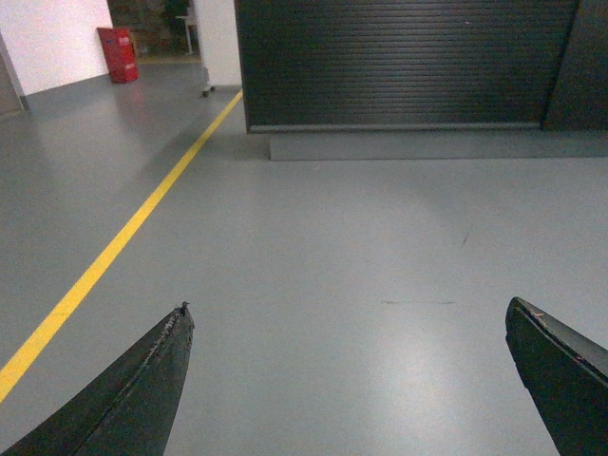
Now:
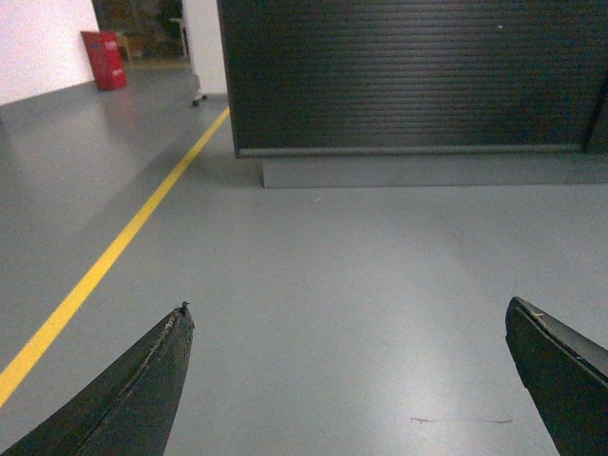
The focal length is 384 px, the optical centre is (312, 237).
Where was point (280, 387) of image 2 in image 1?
[286, 321]
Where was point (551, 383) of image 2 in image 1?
on the gripper
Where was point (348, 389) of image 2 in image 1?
[343, 323]
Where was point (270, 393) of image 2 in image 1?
[278, 326]
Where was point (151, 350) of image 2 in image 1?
on the gripper
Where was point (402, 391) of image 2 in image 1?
[389, 325]
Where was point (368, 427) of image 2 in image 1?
[359, 350]
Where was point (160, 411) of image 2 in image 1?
on the gripper
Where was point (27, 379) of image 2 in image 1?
[74, 316]
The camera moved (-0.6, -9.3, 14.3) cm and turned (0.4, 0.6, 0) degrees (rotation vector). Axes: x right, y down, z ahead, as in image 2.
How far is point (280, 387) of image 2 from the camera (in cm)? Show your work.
Same point in image 1: (286, 321)
Lens distortion: small
Without the rotation = (286, 321) rotated by (-0.4, -0.6, 0) degrees = (282, 324)
Parallax in y = 324 - 387 = -63 px
Pixels from centre = 324 - 237 = 87 px
Depth = (focal length × move down - pixels from centre × move ahead) / parallax = (384 × (-9.3) - 87 × 14.3) / (-63) = (-3571.2 - 1244.1) / (-63) = -4815.3 / (-63) = 76.4 cm
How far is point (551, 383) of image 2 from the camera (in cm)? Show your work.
Same point in image 1: it moves with the camera, so can't triangulate
Depth ≈ 8.2 cm
